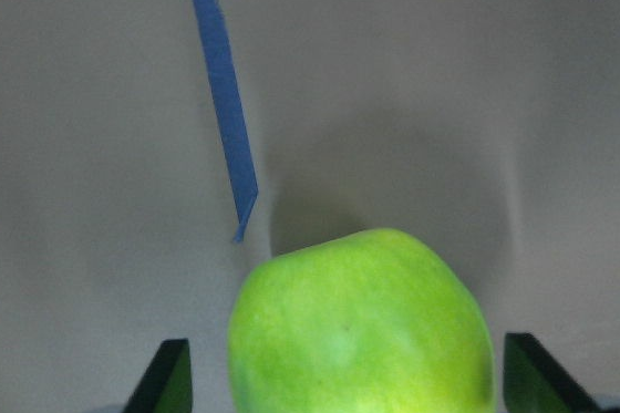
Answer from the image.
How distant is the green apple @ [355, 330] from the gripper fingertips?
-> 0.8 inches.
